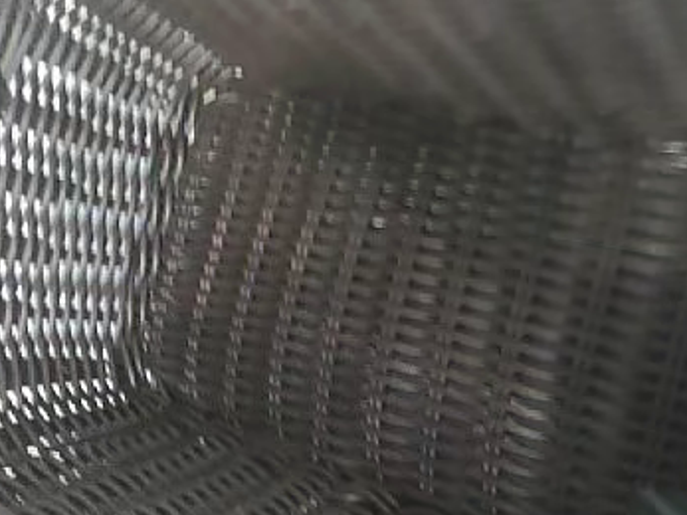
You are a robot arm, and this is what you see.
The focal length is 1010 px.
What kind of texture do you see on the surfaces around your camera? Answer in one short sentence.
They have a woven texture with rows of small repeating ridges and gaps.

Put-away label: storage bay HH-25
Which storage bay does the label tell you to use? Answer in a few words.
Bay HH-25

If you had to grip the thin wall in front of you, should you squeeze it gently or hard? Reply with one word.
Gently

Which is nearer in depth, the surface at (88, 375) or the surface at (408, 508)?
The surface at (88, 375) and the surface at (408, 508) differ in depth, and the closer of them is the surface at (408, 508).

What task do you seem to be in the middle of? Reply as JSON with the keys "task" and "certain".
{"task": "reaching into or looking inside a woven container", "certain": false}

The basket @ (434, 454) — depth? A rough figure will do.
The camera sees the basket @ (434, 454) at a depth of 295 millimetres.

